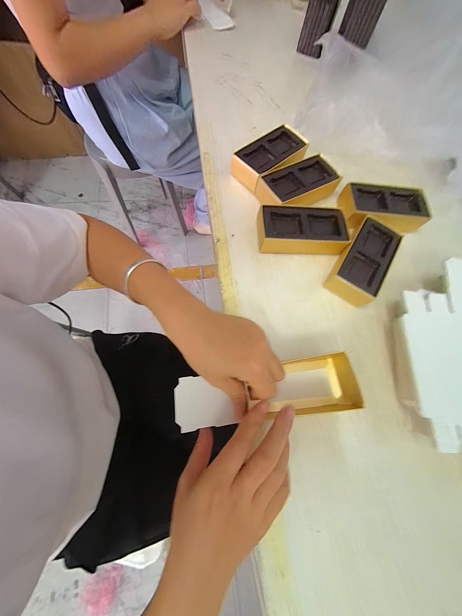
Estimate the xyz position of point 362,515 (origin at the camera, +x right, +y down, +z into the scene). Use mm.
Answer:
(129, 204, 203)

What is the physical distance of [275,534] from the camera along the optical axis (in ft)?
0.630

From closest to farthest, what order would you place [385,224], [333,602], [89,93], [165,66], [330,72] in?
[333,602]
[385,224]
[330,72]
[89,93]
[165,66]

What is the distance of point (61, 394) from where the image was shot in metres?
0.231

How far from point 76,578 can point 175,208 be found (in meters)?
1.551

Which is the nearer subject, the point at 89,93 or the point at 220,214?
the point at 220,214

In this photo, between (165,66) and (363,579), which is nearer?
(363,579)

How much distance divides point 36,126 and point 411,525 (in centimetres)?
194.3

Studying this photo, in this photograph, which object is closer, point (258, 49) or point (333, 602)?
point (333, 602)

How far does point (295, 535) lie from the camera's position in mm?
192

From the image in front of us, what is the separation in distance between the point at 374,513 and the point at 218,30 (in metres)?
0.873

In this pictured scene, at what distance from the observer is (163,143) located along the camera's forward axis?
0.616 meters

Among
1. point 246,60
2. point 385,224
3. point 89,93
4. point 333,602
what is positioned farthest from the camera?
point 89,93

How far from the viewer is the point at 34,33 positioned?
357mm

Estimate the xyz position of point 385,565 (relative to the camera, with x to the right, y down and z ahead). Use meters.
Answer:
(0.145, 0.241, 0.194)

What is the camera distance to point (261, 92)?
0.400m

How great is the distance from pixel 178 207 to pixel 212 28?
0.744 metres

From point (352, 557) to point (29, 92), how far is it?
1.924 metres

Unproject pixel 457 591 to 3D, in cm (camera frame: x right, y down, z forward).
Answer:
(21.0, 26.3, 19.2)

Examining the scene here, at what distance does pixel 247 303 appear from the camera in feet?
0.857

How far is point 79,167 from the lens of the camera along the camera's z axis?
123.0 centimetres

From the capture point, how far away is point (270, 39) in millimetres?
467

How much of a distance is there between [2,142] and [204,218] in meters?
1.221
